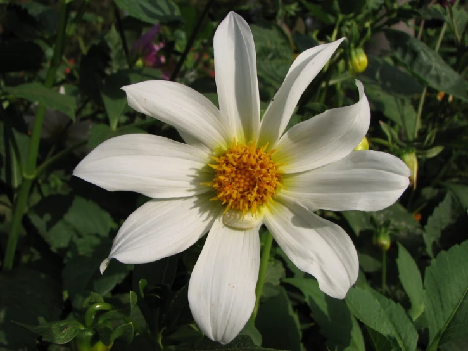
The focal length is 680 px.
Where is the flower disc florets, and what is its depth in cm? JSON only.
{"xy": [246, 177], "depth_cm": 20.5}
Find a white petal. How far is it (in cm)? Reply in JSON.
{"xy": [147, 166], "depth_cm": 19.1}
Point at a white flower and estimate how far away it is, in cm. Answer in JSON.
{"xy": [261, 189], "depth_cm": 20.5}
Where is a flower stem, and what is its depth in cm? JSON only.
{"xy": [261, 274], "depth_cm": 20.2}
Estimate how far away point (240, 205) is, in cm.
20.1
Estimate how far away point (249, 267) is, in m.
0.188
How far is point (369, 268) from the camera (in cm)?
25.7
